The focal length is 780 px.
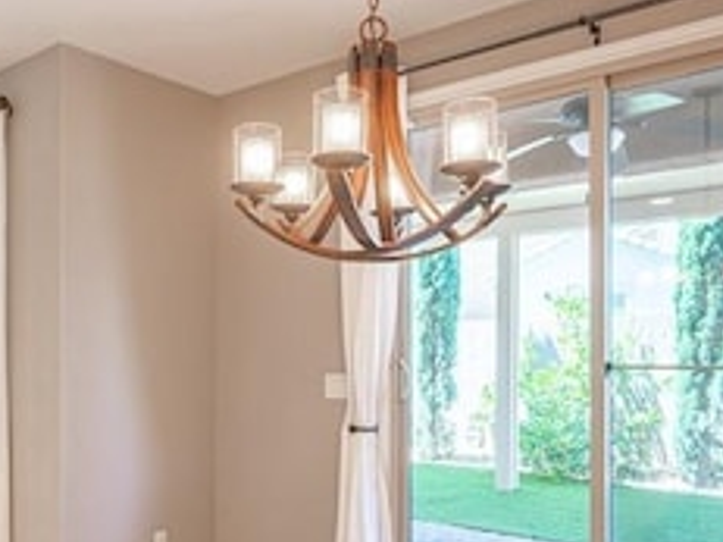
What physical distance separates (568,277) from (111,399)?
215cm

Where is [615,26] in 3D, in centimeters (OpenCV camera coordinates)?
(90, -88, 323)

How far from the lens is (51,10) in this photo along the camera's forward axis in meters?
3.32

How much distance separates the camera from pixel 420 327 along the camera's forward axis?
3729mm

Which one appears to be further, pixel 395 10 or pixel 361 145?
pixel 395 10

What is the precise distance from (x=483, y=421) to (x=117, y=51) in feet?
7.98

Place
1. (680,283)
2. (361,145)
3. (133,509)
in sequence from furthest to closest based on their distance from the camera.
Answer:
(133,509)
(680,283)
(361,145)

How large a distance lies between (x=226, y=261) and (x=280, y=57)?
3.51 feet

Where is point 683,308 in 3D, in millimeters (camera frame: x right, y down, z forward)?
(1152, 166, 3091)

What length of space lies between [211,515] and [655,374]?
7.73 feet

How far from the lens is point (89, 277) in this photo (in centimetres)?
362

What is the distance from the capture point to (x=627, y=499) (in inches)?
122

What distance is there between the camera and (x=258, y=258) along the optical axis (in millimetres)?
4106

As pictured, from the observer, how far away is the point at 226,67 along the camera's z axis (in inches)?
158

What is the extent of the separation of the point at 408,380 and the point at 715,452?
1260 millimetres

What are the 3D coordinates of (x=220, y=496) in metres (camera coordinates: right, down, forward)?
(-0.80, 1.25, 4.12)

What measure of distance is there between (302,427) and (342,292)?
2.40 ft

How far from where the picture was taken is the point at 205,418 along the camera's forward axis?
13.6 feet

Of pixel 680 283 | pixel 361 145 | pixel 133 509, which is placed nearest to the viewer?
pixel 361 145

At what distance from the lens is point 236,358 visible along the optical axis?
163 inches

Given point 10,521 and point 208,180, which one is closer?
point 10,521

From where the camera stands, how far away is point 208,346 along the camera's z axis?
420 centimetres
